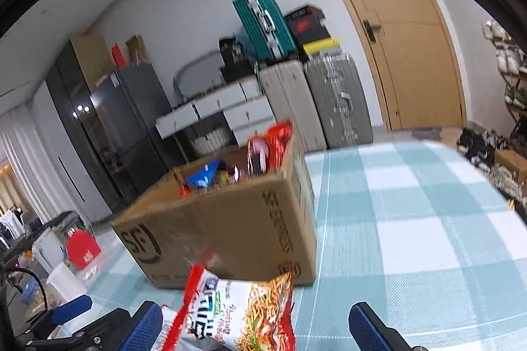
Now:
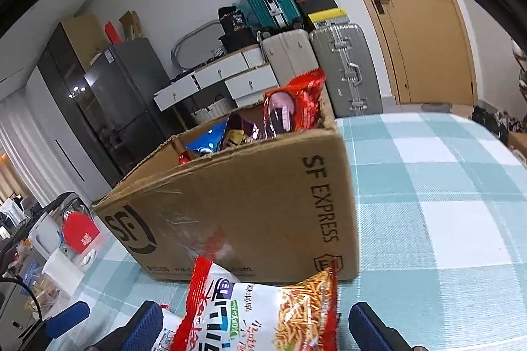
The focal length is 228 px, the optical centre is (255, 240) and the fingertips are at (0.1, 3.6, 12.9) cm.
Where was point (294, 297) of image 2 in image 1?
[260, 289]
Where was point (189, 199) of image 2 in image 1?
[189, 221]
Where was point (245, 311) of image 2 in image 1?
[225, 298]
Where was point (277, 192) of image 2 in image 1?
[249, 217]
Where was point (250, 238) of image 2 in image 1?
[232, 251]
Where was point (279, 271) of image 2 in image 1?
[252, 274]
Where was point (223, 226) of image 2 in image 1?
[213, 243]
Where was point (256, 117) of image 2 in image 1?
[240, 159]
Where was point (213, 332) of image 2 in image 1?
[202, 313]
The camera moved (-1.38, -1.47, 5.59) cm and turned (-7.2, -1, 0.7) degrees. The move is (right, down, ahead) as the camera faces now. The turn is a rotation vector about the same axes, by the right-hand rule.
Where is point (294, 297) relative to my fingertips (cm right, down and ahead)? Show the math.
Match in image 1: (260, 289)
Lens distortion: small
Corrected for the turn = (260, 289) rotated by (7.2, 1, -0.7) degrees = (264, 260)
Disparity in y = 260 - 297 = -37 px
Pixels from centre = 260 - 240 = 20 px
Depth = (focal length * move down - pixels from centre * move ahead) / disparity = (228 * (-1.47) - 20 * 5.59) / (-37) = (-335.16 - 111.8) / (-37) = -446.96 / (-37) = 12.1 cm
Right of the camera: about 2.2 cm
Down from the camera: about 3.1 cm
From the fingertips = (right, down, depth) - fingertips = (2.2, 3.1, 12.1) - (0.1, 3.6, 12.9) = (2.1, -0.5, -0.8) cm
Between the fingers? maybe
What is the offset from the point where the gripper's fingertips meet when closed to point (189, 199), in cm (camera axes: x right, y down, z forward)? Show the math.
Match in image 1: (189, 221)
Lens distortion: small
Corrected for the turn = (189, 221) rotated by (7.2, 1, -0.7) degrees = (192, 193)
Disparity in y = 193 - 199 = -6 px, too small to triangulate
Estimated depth: about 13.0 cm
Right of the camera: about -3.9 cm
Down from the camera: about -2.5 cm
From the fingertips = (right, down, depth) - fingertips = (-3.9, -2.5, 13.0) - (0.1, 3.6, 12.9) = (-4.0, -6.1, 0.1) cm
Between the fingers? no
